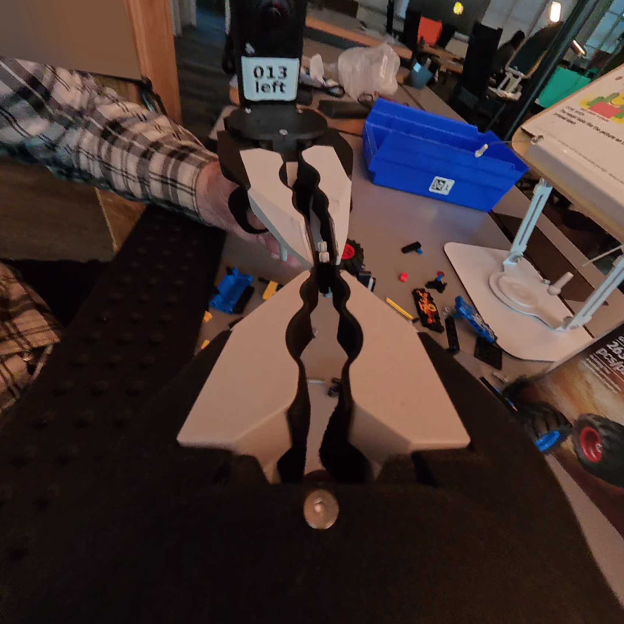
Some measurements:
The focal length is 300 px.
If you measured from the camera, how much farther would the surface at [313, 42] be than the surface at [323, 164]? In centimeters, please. 125.0cm
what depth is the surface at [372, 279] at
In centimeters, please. 33.7cm
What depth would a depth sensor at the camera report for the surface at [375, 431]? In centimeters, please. 6.8cm
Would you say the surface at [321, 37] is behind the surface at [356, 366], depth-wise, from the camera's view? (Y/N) Y
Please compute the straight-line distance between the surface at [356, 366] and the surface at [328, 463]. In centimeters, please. 18.4cm
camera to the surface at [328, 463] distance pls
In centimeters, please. 23.4cm
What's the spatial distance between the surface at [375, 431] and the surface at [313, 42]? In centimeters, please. 193.6cm
